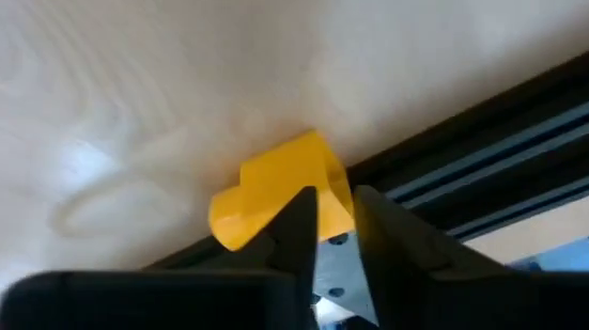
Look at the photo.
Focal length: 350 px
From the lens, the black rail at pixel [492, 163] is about 13.5 cm away.
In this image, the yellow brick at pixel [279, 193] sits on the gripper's left.
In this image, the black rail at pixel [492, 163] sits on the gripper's right.
